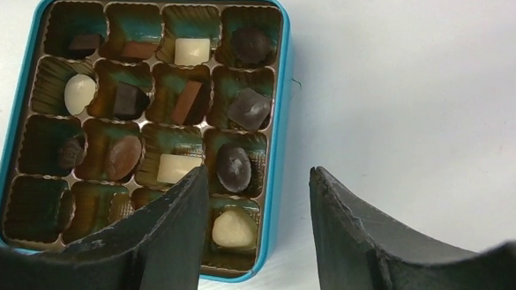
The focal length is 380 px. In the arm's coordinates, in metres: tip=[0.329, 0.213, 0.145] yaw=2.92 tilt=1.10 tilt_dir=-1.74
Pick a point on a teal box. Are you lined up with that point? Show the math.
Teal box: pixel (56, 202)
Going straight down, the gripper lands at: (272, 187)
Gap right in the image ≈ -0.149 m
Gap up in the image ≈ -0.009 m
Image right, in the arm's axes = (cos(yaw), sin(yaw)) = (cos(2.92), sin(2.92)) = (-0.976, 0.220)
Image up, in the arm's axes = (-sin(yaw), cos(yaw)) = (-0.220, -0.976)
Move = gap right × image right + gap up × image up = -0.149 × (-0.976, 0.220) + (-0.009) × (-0.220, -0.976) = (0.147, -0.024) m
Target = tip + move = (0.329, 0.213) + (0.147, -0.024) = (0.476, 0.189) m
Distance to move = √(0.147² + (-0.024)²) = 0.149 m
Lined up (within 0.02 m)? 0.149 ≥ 0.02, so no
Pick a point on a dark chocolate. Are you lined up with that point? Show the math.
Dark chocolate: pixel (234, 162)
Going straight down, the gripper lands at: (272, 187)
Gap right in the image ≈ -0.029 m
Gap up in the image ≈ 0.018 m
Image right, in the arm's axes = (cos(yaw), sin(yaw)) = (cos(2.92), sin(2.92)) = (-0.976, 0.220)
Image up, in the arm's axes = (-sin(yaw), cos(yaw)) = (-0.220, -0.976)
Move = gap right × image right + gap up × image up = -0.029 × (-0.976, 0.220) + 0.018 × (-0.220, -0.976) = (0.024, -0.024) m
Target = tip + move = (0.329, 0.213) + (0.024, -0.024) = (0.353, 0.189) m
Distance to move = √(0.024² + (-0.024)²) = 0.034 m
Lined up (within 0.02 m)? 0.034 ≥ 0.02, so no
